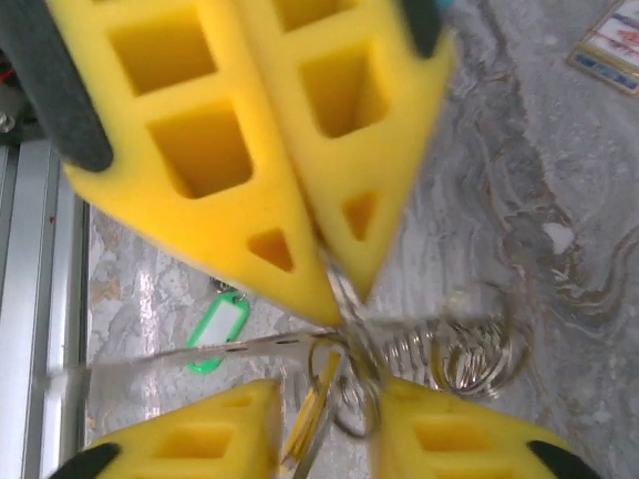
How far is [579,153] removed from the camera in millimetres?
297

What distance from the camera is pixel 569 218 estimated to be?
276 mm

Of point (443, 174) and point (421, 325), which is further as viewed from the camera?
point (443, 174)

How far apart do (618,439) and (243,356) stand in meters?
0.200

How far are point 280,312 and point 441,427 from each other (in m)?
0.184

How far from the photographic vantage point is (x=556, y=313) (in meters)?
0.249

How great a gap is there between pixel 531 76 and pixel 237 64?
343mm

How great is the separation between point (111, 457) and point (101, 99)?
50 millimetres

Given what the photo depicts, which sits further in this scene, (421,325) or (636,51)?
(636,51)

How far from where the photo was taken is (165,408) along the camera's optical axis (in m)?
0.230

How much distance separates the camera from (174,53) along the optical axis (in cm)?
5.4

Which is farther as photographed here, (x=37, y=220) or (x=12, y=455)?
(x=37, y=220)

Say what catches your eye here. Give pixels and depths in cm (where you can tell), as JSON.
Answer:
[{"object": "yellow-headed key", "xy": [310, 423]}, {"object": "green-headed key", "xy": [212, 326], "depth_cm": 24.6}]

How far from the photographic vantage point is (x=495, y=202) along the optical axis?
28.1 cm

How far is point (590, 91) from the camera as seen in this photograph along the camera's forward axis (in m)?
0.321

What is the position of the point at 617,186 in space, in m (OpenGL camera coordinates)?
(0.199, 0.035, -0.285)

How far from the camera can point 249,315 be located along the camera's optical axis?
25.1 centimetres

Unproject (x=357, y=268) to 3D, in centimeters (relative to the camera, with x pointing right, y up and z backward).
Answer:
(0.5, -0.4, -5.8)
